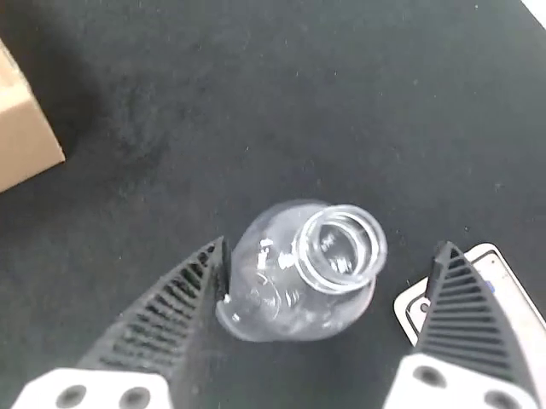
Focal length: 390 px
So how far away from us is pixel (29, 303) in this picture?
~171 mm

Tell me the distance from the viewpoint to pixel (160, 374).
~82 mm

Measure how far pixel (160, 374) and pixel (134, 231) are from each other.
~119 mm

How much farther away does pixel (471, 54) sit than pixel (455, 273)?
~174 mm

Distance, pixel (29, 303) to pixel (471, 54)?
~317 mm

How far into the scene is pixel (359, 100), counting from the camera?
~248 mm

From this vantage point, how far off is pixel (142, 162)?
~203 mm

